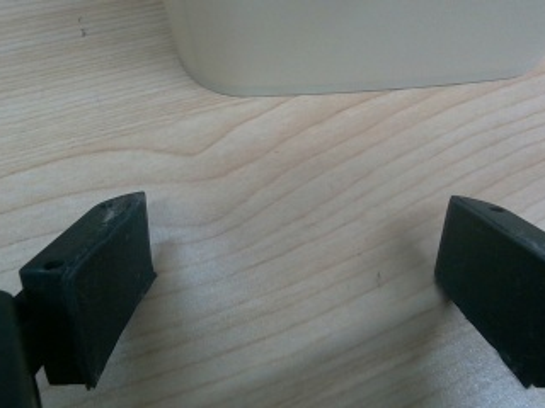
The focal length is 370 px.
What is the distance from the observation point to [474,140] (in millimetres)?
125

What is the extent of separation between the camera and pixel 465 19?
0.11m

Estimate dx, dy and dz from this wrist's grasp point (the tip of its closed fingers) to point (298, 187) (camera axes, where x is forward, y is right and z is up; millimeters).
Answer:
(1, 2, 13)

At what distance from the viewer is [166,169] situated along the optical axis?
4.61 inches

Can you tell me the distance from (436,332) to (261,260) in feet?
0.16

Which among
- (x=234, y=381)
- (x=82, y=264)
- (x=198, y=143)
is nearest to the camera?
(x=82, y=264)

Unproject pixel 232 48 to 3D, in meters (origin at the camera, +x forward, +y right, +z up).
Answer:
(0.112, -0.012, 0.047)

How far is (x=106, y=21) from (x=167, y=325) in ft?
0.41

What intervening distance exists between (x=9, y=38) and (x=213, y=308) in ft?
0.45

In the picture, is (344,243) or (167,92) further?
(167,92)

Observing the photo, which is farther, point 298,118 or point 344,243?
point 298,118

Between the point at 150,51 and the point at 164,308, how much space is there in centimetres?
9.9

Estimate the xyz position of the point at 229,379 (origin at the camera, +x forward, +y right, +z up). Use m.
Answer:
(0.090, -0.011, -0.043)

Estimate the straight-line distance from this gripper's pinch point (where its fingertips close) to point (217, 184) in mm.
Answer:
27

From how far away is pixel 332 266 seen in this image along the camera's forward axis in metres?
0.10

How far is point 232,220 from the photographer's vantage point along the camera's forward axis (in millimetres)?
110

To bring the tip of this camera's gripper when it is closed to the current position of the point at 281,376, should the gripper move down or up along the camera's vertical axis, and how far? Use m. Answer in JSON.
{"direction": "down", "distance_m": 0.035}

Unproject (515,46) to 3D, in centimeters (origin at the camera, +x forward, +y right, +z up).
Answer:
(12.4, 8.0, 5.2)

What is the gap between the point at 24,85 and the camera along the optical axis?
0.13m

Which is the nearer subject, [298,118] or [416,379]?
[416,379]

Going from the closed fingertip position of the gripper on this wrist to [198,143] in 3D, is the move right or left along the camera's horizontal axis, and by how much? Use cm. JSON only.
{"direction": "left", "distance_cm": 3.0}

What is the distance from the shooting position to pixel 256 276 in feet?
0.34

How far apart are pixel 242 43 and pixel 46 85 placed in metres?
0.08

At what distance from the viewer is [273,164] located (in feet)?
0.39

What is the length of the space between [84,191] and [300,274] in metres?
0.07

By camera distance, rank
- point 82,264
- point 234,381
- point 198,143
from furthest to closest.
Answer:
point 198,143
point 234,381
point 82,264

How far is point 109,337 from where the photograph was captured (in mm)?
69
